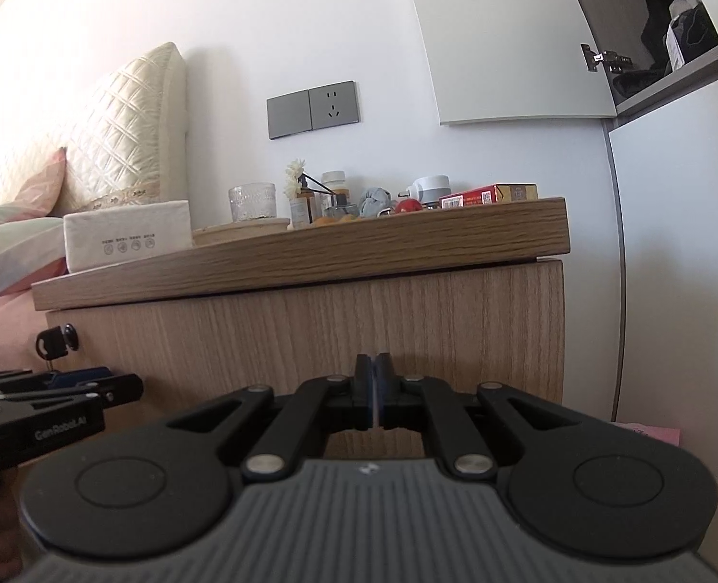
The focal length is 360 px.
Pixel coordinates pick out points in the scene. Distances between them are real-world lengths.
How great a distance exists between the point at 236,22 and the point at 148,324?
727 millimetres

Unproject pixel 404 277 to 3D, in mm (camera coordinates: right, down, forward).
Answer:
(20, -6, 161)

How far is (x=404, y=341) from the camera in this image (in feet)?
0.544

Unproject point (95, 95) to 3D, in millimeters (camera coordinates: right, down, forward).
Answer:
(-593, -425, 534)

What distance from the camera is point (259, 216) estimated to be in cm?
51.9

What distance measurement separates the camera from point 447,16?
498 mm

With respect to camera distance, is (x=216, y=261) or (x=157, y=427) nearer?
(x=157, y=427)

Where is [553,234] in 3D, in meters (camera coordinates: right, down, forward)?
(0.085, -0.024, 0.137)

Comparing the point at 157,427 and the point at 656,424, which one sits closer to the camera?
the point at 157,427

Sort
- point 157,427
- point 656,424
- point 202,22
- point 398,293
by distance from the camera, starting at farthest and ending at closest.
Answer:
point 202,22 → point 656,424 → point 398,293 → point 157,427

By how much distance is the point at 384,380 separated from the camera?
0.352ft

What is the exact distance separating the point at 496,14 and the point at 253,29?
0.496 m

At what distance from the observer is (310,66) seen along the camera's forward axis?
58.0cm

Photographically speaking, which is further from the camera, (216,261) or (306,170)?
(306,170)

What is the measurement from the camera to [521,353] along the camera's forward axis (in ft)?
0.510

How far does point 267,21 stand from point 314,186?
418 millimetres

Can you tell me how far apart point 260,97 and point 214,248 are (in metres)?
0.577

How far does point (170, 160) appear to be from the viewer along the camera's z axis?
1.888 feet

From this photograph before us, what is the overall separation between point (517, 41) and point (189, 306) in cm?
67.2

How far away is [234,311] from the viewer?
182mm

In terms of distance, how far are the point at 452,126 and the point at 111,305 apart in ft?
1.880

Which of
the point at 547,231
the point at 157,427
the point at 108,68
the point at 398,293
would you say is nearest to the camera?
the point at 157,427

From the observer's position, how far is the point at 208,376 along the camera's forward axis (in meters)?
0.195
